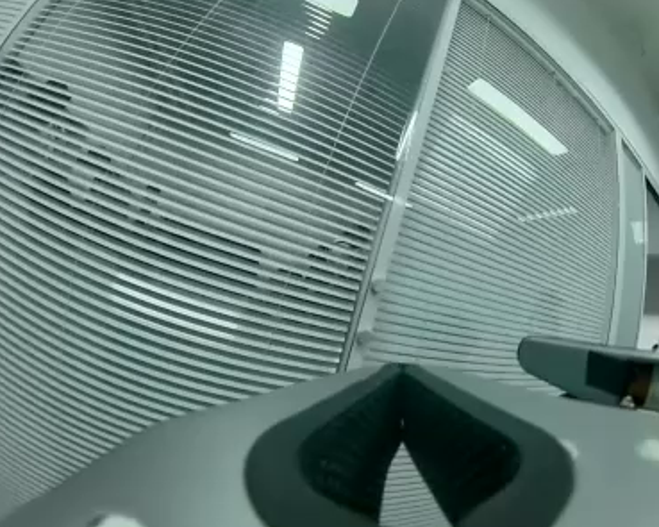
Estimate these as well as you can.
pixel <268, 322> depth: 53.2 centimetres.
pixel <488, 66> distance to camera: 66.1 centimetres.
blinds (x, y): <158, 231>
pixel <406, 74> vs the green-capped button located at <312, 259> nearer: Not in the image.
